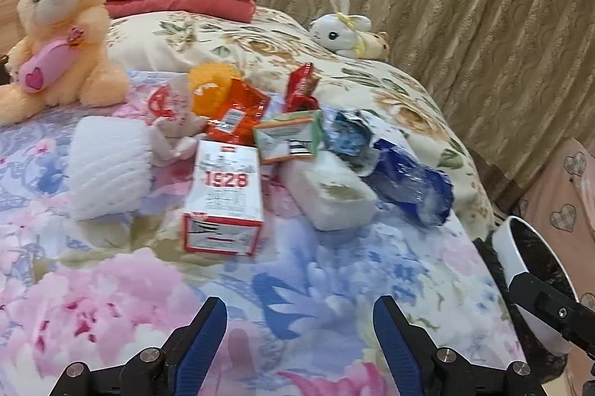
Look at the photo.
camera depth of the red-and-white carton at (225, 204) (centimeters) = 16.1
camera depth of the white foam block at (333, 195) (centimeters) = 18.6
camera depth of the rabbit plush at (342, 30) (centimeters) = 64.6
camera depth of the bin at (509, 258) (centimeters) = 23.0
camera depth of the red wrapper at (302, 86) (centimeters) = 30.8
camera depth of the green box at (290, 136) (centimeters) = 20.7
